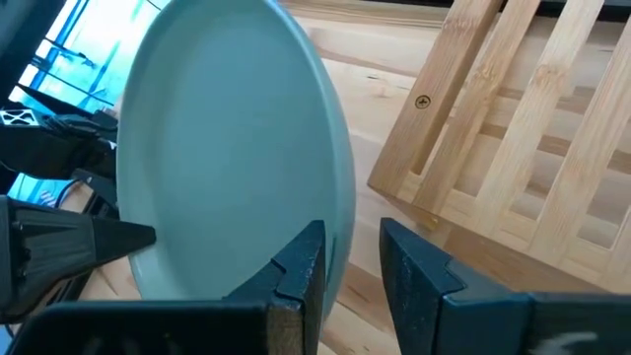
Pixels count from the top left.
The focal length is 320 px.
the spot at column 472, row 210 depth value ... 15.6 centimetres.
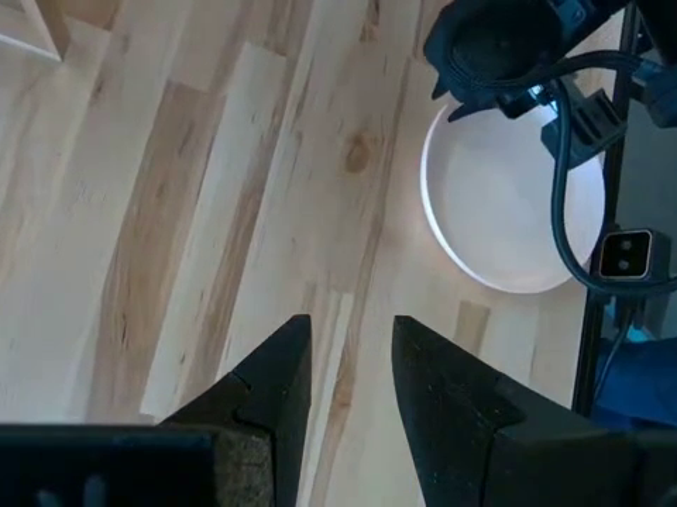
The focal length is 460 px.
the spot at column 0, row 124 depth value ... 28.5 centimetres.
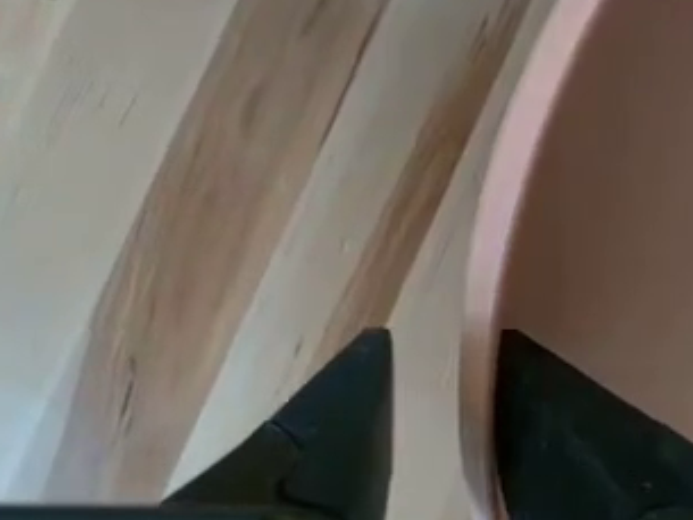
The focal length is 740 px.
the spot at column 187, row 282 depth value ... 23.9 centimetres.
